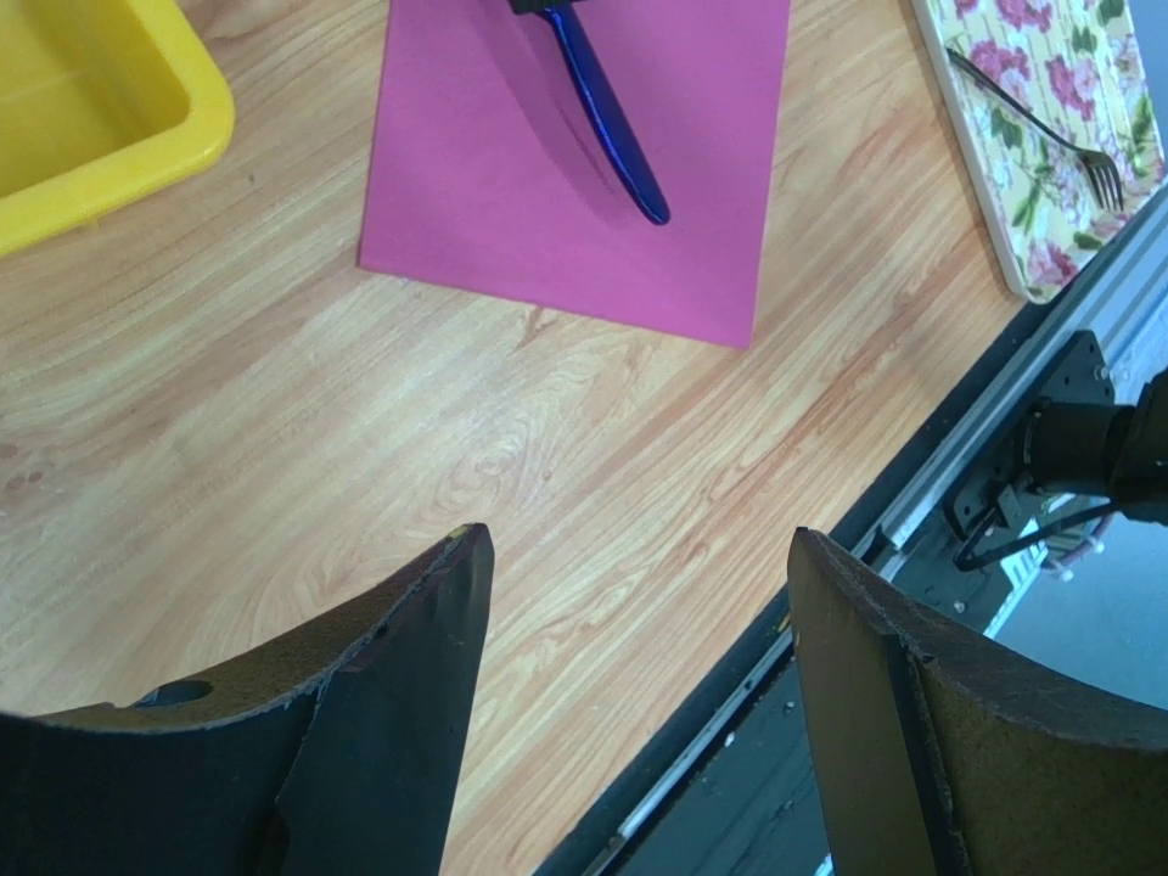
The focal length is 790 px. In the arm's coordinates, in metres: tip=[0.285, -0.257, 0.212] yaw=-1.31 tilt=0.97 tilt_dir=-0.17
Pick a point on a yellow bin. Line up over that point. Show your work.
Yellow bin: at (45, 105)
Spot straight below the gripper: (384, 476)
Gap right in the image ≈ -0.111 m
Gap up in the image ≈ 0.125 m
Image right, in the arm's axes = (cos(yaw), sin(yaw)) = (cos(-1.31), sin(-1.31)) = (0.258, -0.966)
Image up, in the arm's axes = (-sin(yaw), cos(yaw)) = (0.966, 0.258)
Move = gap right * image right + gap up * image up = -0.111 * (0.258, -0.966) + 0.125 * (0.966, 0.258) = (0.092, 0.139) m
Target = tip + move = (0.285, -0.257) + (0.092, 0.139) = (0.377, -0.118) m
Distance to move = sqrt(0.092^2 + 0.139^2) = 0.167 m
Already lined up (within 0.02 m)? 0.167 >= 0.02, so no
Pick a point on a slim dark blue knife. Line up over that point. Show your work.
Slim dark blue knife: at (608, 119)
Spot straight below the gripper: (384, 476)
Gap right in the image ≈ 0.093 m
Gap up in the image ≈ 0.158 m
Image right, in the arm's axes = (cos(yaw), sin(yaw)) = (cos(-1.31), sin(-1.31)) = (0.258, -0.966)
Image up, in the arm's axes = (-sin(yaw), cos(yaw)) = (0.966, 0.258)
Move = gap right * image right + gap up * image up = 0.093 * (0.258, -0.966) + 0.158 * (0.966, 0.258) = (0.177, -0.049) m
Target = tip + move = (0.285, -0.257) + (0.177, -0.049) = (0.462, -0.306) m
Distance to move = sqrt(0.177^2 + (-0.049)^2) = 0.184 m
Already lined up (within 0.02 m)? 0.184 >= 0.02, so no
